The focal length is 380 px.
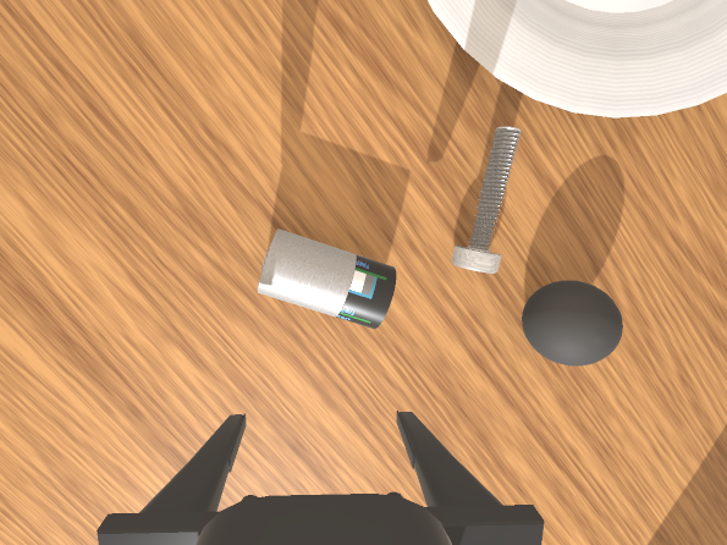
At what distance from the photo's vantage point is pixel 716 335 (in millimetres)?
242

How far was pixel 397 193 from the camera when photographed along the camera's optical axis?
0.662ft

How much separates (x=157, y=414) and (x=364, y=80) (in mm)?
213

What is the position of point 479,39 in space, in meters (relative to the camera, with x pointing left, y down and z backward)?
(-0.052, -0.106, -0.180)

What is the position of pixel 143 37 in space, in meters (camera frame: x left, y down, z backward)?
(0.106, -0.112, -0.171)

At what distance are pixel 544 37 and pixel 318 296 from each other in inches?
6.32

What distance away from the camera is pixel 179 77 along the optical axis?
177 millimetres

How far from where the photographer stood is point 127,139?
0.585ft

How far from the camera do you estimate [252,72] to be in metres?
0.181

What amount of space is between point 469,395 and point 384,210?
119mm

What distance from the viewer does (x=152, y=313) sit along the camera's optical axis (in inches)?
7.70

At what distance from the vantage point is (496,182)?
7.53 inches

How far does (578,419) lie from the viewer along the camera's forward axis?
0.791 ft

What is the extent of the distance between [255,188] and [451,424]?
0.175 metres
